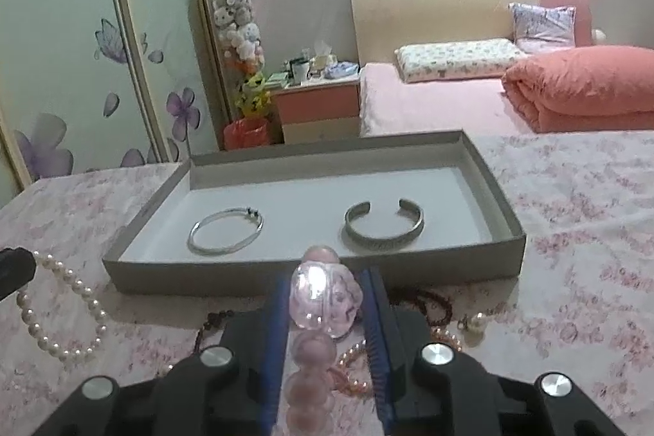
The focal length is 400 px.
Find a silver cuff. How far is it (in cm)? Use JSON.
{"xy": [247, 213], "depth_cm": 39.0}
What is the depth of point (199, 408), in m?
0.061
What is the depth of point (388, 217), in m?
0.350
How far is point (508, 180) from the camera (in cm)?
37.4
